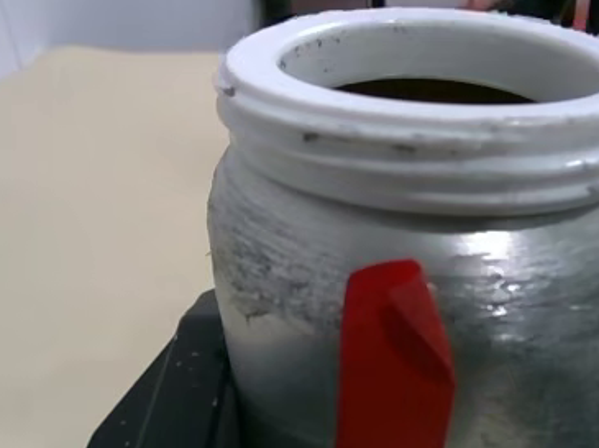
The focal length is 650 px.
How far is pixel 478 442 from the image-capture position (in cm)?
5.5

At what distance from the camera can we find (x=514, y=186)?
0.052m

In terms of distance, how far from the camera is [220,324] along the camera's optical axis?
0.075m

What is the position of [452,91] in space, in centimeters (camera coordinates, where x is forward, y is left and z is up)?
(7.2, -1.7, 1.5)

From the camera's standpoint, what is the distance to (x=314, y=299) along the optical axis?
5.6cm

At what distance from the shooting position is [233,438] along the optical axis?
0.219 feet

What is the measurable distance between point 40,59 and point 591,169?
2.875 ft

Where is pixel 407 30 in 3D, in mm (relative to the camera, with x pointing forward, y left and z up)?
(70, -12, 21)

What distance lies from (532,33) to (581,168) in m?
0.021

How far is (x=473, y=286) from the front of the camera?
0.053 m

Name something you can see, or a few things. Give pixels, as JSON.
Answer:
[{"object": "silver jar", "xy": [434, 337]}]

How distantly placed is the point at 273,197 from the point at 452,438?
2.6 cm

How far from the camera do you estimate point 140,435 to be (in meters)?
0.062

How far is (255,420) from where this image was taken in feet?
0.214

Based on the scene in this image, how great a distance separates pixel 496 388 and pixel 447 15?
0.041 metres
